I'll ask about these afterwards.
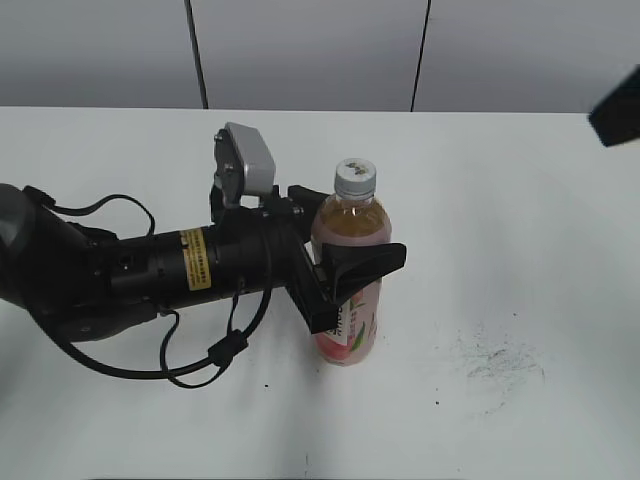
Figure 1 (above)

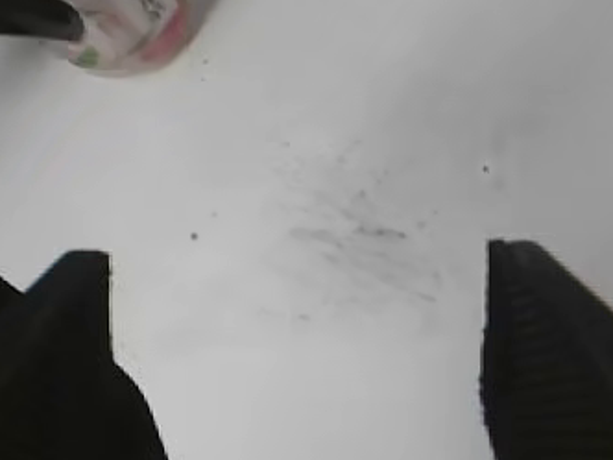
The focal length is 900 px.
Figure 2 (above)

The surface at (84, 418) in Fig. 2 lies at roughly 10.9 centimetres from the camera.
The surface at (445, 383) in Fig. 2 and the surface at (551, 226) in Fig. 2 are 8.1 centimetres apart.
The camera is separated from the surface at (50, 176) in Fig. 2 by 40.9 centimetres.
